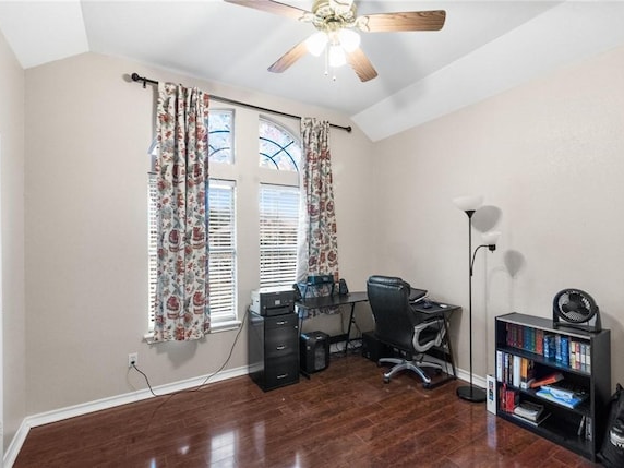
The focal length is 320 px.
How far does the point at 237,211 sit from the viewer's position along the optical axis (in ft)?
11.4

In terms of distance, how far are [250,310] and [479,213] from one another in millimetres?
2573

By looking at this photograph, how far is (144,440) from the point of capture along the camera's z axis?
2.36m

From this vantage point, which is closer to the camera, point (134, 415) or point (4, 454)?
point (4, 454)

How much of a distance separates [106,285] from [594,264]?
3.96 m

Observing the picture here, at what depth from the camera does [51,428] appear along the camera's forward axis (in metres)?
2.53

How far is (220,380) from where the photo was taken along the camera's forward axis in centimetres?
331

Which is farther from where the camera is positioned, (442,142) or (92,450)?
(442,142)

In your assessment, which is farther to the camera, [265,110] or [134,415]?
[265,110]

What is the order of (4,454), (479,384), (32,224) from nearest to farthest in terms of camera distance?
(4,454)
(32,224)
(479,384)

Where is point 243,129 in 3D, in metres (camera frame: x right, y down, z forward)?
(-0.74, -1.15, 3.52)

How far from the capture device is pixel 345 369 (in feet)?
11.7

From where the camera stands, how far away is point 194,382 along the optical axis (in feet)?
10.5

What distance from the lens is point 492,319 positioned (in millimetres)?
3065

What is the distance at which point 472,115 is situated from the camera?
3239 millimetres

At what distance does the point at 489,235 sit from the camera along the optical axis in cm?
284

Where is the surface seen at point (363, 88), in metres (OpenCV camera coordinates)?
(0.58, -1.62, 3.56)

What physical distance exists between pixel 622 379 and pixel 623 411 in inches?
15.1

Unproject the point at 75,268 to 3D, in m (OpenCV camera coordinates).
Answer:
(-1.96, 0.29, 2.72)

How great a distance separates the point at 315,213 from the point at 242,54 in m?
1.80

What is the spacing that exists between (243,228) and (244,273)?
0.49m

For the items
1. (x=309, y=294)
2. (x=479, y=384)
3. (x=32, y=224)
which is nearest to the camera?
(x=32, y=224)

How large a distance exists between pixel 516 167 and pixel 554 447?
221 centimetres
